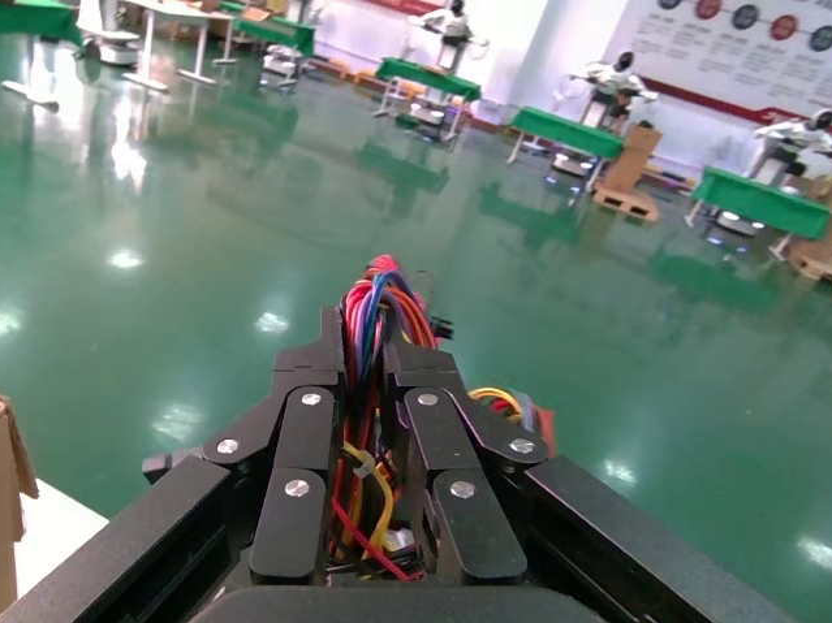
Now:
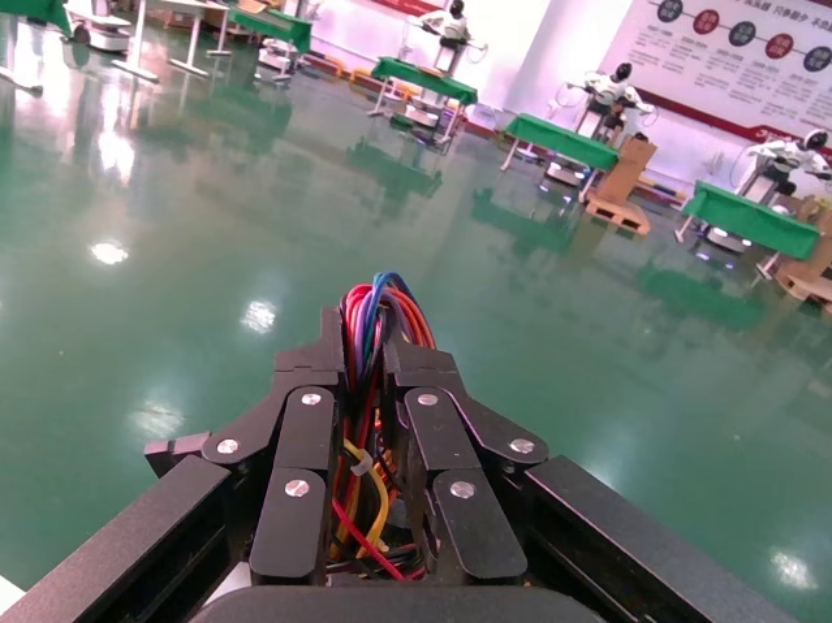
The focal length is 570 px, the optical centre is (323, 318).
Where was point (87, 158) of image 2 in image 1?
[102, 168]
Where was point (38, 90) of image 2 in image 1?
[54, 105]
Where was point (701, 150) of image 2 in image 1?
[708, 135]
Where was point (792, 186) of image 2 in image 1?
[802, 167]
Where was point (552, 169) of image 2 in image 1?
[559, 161]
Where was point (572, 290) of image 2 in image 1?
[581, 278]
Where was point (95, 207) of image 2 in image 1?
[112, 215]
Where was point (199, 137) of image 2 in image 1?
[209, 144]
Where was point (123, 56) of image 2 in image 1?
[133, 69]
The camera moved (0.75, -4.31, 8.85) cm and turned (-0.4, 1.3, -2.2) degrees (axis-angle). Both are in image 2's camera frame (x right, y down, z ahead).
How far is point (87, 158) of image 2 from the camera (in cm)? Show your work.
Same point in image 1: (102, 168)
Lens distortion: small
Without the rotation = (102, 168) rotated by (0.4, -1.3, 2.2) degrees = (93, 154)
Disparity in x = 93 - 87 = 6 px, too small to triangulate
Estimated depth ≈ 309.2 cm
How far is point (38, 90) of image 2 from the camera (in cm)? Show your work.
Same point in image 1: (54, 105)
Lens distortion: small
Without the rotation = (54, 105) rotated by (0.4, -1.3, 2.2) degrees = (46, 88)
Disparity in x = 46 - 38 = 8 px, too small to triangulate
Estimated depth ≈ 379.7 cm
